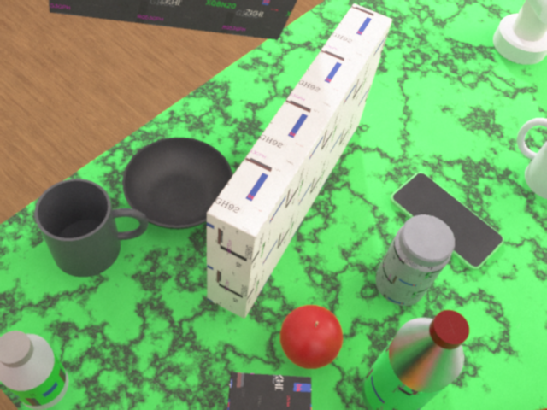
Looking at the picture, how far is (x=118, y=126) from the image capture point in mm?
1989

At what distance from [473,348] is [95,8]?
1.924 feet

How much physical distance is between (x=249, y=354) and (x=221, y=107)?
36.4 cm

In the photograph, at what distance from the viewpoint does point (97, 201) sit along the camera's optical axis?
2.303 feet

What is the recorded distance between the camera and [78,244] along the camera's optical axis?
2.108 ft

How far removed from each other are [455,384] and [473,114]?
413mm

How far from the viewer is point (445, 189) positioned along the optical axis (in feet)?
2.699

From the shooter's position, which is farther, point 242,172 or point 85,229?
point 85,229

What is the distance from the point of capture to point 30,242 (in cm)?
72.5

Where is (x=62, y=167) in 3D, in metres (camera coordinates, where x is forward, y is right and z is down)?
(1.884, -0.656, -0.116)

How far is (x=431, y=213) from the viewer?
78.9cm

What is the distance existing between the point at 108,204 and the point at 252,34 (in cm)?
29.3

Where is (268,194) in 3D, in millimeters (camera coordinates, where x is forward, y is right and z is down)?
(559, -4, -10)

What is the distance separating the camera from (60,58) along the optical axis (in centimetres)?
212.7

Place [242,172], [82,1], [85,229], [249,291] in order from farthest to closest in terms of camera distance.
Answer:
[85,229] > [82,1] > [249,291] > [242,172]

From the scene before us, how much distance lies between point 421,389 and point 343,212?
29.4 cm

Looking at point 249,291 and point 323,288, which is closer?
point 249,291

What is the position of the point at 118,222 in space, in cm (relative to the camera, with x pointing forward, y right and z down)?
(75.0, -19.2, 2.2)

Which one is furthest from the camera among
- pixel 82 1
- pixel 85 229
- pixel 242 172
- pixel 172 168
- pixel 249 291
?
pixel 172 168

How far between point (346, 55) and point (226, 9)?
169 millimetres

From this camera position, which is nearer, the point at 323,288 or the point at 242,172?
the point at 242,172

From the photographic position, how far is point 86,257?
67.0 cm

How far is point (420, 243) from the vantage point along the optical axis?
635 mm
